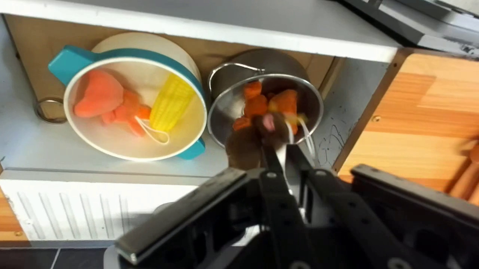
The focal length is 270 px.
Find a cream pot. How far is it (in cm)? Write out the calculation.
Pixel: (146, 42)
Opposite edges: (66, 116), (201, 86)
Size in pixels = √((201 - 66)² + (116 - 86)²) = 138 px
Real size ≈ 12.2 cm
Depth = focal length × real size / size in pixels = 270 × 12.2 / 138 = 23.9 cm
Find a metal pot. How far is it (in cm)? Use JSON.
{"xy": [282, 64], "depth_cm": 27.4}
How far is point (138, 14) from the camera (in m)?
0.184
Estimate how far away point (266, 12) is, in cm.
24.3
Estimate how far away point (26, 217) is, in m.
0.283
